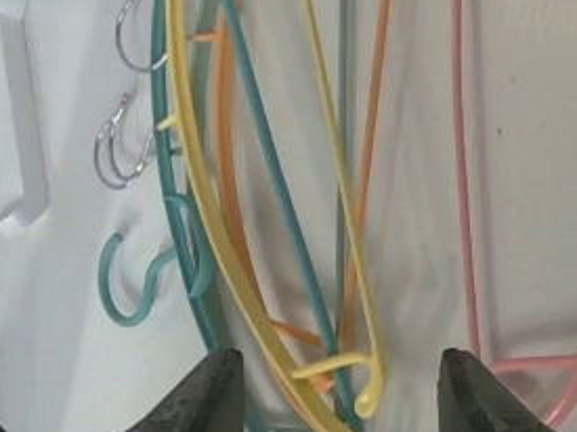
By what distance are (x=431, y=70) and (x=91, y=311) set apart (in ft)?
0.983

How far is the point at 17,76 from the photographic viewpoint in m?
0.673

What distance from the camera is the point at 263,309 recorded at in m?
0.486

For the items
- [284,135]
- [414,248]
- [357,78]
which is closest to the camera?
[414,248]

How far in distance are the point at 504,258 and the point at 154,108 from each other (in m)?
0.250

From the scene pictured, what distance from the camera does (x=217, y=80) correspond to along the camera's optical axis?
51.6cm

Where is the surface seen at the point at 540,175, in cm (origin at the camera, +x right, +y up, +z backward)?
(10.9, 1.8, -38.7)

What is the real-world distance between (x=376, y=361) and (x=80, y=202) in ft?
0.952

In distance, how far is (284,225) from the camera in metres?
0.491

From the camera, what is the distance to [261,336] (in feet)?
1.565

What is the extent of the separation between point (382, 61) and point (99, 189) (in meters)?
0.244

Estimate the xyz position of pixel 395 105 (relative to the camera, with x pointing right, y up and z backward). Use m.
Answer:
(0.053, 0.053, -0.443)

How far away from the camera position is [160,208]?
1.858ft

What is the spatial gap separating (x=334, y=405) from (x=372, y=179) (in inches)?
4.58

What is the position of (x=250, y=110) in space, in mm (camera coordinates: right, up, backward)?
(-20, 59, -514)

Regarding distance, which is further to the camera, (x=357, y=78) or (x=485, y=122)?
(x=357, y=78)

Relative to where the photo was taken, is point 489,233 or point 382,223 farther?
point 382,223

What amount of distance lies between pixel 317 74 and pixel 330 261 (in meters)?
0.095

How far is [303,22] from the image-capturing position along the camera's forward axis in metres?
0.489

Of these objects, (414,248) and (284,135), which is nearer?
(414,248)

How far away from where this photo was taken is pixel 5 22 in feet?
2.237

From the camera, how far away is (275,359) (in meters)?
0.469

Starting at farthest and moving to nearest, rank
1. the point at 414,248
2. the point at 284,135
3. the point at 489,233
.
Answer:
the point at 284,135, the point at 414,248, the point at 489,233
